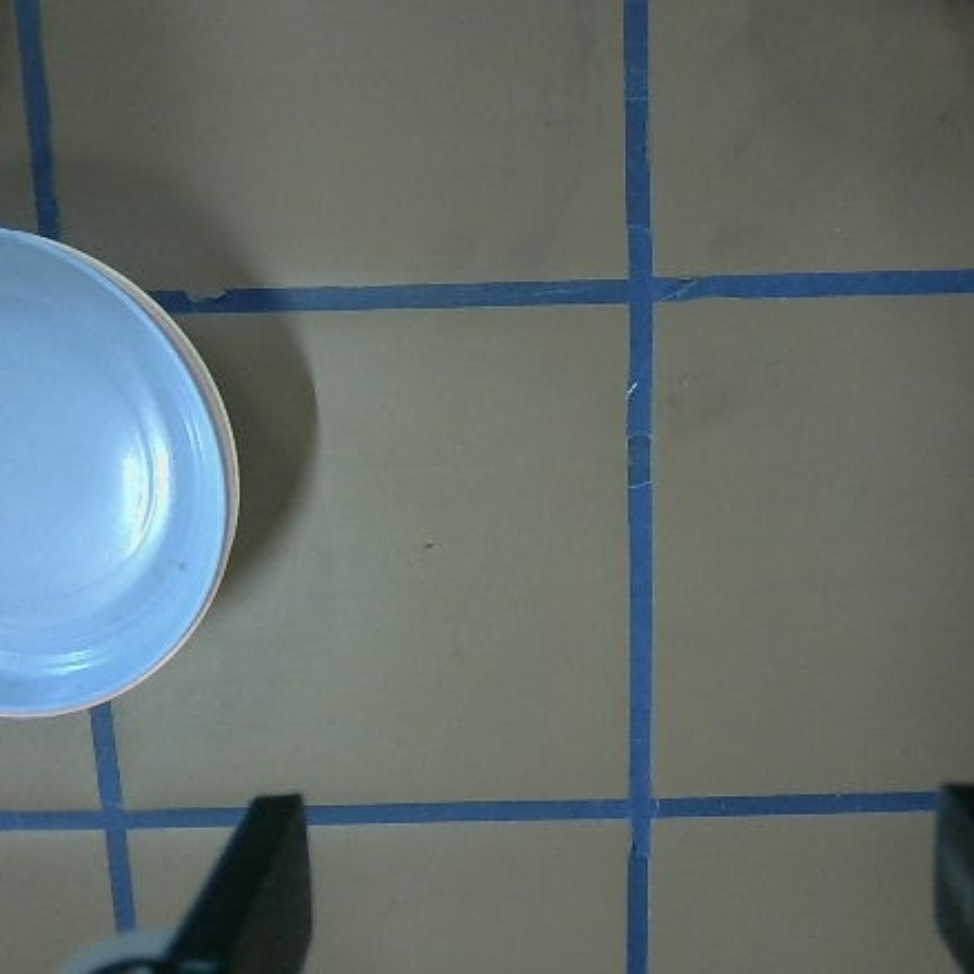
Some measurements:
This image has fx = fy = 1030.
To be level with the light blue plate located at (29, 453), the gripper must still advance 283 millimetres.
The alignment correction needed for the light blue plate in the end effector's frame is 230 millimetres to the left and 21 millimetres up.
